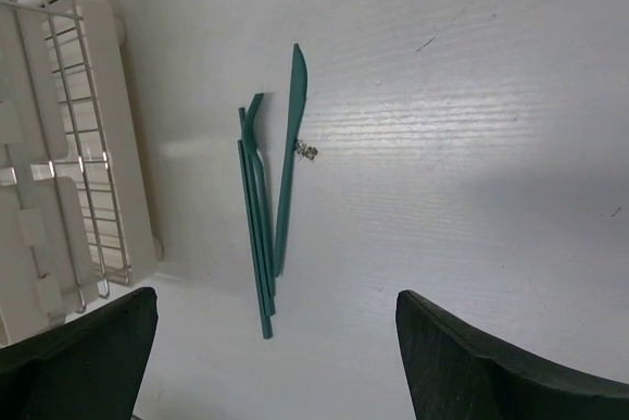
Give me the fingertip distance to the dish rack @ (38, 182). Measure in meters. 0.298
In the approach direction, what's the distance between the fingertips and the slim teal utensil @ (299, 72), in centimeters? 21.8
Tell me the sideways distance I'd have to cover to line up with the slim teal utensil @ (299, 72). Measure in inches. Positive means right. 0.4
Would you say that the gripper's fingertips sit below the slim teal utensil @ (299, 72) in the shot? yes
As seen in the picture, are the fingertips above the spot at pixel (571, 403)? yes
